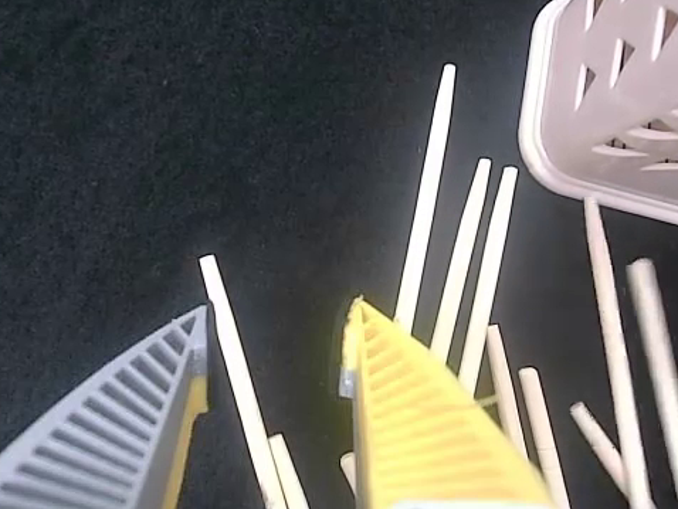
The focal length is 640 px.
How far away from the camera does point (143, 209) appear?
0.192 meters

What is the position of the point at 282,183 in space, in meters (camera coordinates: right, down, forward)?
(-0.018, -0.022, 0.202)

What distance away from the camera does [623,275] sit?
221 mm

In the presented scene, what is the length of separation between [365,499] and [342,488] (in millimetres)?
99

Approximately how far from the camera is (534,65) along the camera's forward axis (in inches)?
8.82

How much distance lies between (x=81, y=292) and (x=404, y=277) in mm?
98

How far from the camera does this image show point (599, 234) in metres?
0.221

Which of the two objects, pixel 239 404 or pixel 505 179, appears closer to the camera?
pixel 239 404

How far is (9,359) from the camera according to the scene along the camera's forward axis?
176mm

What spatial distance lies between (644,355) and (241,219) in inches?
5.32

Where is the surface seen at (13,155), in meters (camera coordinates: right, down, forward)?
(-0.098, -0.030, 0.187)

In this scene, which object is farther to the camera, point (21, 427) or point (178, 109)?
point (178, 109)

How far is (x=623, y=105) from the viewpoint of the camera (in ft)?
0.577

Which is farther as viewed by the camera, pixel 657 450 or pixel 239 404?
pixel 657 450

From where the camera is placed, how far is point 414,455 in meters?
0.097

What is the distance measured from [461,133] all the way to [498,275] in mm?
48

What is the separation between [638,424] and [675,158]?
0.275ft

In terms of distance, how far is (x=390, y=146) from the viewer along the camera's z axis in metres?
0.212

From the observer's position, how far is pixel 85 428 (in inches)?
3.40

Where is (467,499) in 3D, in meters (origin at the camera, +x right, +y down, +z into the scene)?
(0.017, 0.032, 0.088)

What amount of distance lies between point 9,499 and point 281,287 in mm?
126
